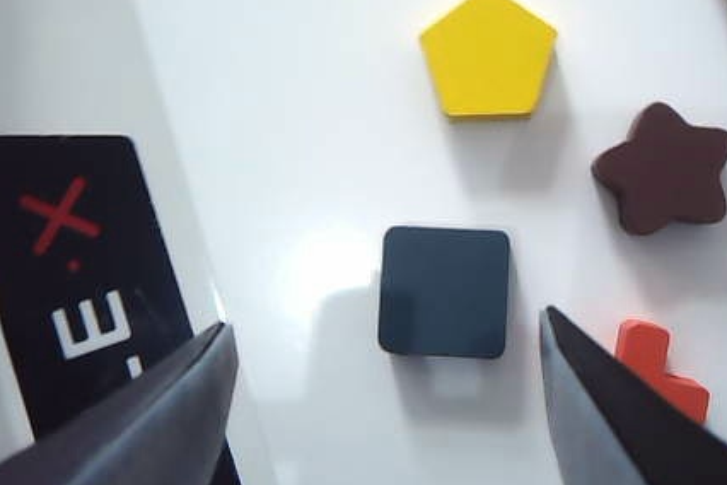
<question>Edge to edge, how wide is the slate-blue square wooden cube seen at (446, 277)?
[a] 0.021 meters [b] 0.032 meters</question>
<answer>[b] 0.032 meters</answer>
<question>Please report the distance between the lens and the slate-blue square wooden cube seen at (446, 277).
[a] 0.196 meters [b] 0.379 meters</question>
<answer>[a] 0.196 meters</answer>
